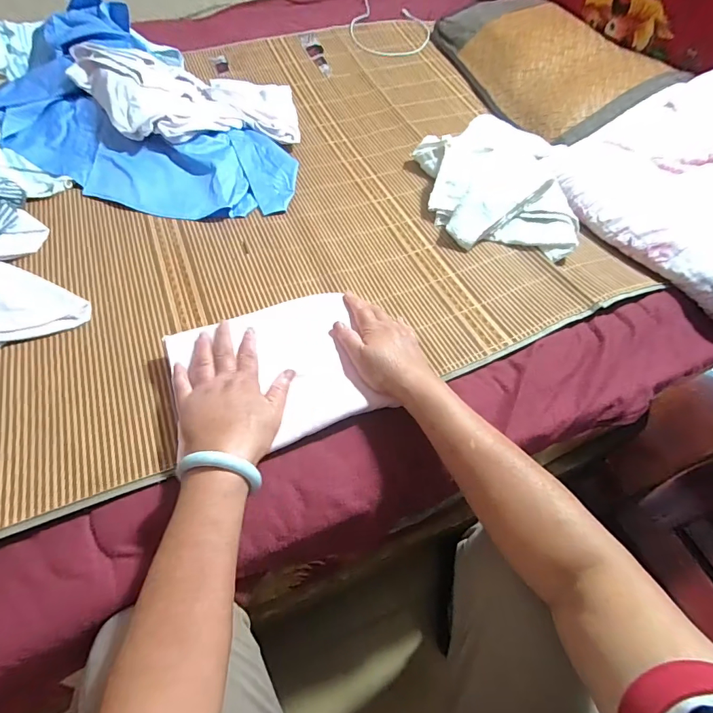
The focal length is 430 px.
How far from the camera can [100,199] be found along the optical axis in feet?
2.267

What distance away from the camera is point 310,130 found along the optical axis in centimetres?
86.3

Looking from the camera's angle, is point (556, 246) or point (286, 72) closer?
point (556, 246)

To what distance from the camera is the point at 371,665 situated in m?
0.729

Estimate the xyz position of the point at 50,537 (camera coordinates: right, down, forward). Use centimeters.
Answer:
(-28.4, 16.8, 40.0)

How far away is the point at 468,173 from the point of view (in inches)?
28.64

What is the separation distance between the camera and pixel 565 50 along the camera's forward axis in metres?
0.926

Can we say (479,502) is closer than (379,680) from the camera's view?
Yes

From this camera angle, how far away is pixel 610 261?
0.643 metres

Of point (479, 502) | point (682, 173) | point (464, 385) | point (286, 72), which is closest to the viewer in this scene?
point (479, 502)

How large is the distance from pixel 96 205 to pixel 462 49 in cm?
91.2

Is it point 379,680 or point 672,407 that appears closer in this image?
point 672,407

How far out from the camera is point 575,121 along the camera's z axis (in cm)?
82.5

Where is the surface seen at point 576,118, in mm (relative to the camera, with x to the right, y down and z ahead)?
(423, -458, 830)

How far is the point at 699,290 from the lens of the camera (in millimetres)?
592

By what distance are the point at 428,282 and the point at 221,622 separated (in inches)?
19.07

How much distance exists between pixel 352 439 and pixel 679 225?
1.845 feet

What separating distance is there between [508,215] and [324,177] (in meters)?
0.331

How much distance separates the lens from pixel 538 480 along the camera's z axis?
1.198 ft

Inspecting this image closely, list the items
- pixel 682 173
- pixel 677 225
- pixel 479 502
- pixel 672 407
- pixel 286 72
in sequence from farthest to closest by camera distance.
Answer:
pixel 286 72
pixel 682 173
pixel 677 225
pixel 672 407
pixel 479 502

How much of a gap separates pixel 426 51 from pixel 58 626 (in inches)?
50.11

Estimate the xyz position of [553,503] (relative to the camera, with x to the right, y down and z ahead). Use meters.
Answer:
(0.160, 0.119, 0.349)

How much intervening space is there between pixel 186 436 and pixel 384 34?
3.758 ft
